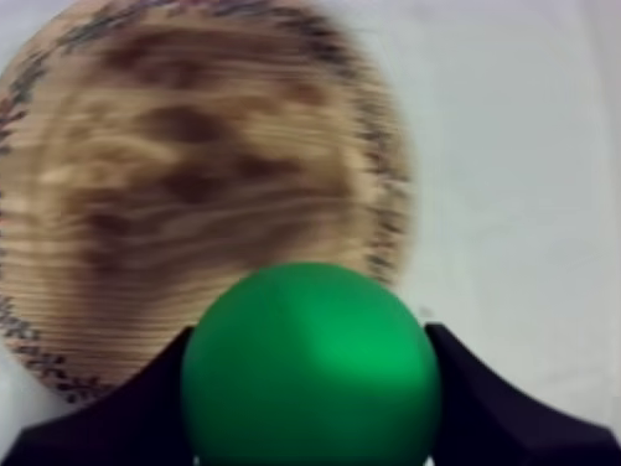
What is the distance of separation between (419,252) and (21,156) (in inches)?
11.05

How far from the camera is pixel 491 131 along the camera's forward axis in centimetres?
35.1

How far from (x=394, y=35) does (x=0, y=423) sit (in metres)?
0.40

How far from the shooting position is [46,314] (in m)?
0.27

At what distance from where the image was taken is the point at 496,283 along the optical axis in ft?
1.21

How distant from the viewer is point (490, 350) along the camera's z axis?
0.38 metres

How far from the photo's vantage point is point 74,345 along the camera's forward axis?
0.28 meters

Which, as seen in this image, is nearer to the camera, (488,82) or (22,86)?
(22,86)

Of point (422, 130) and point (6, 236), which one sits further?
point (422, 130)

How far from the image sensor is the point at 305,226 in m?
0.32

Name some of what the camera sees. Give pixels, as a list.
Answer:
- pear (311, 367)

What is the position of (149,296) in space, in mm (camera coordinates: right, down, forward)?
(-103, 40, 294)

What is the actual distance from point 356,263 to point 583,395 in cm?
30.7

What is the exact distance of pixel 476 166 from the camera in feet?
1.15

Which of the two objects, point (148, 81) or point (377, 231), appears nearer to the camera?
point (148, 81)

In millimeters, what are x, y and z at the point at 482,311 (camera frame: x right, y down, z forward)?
(139, 64, 369)

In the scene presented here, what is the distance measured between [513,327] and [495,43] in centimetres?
23.7

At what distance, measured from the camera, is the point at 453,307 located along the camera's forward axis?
360 mm
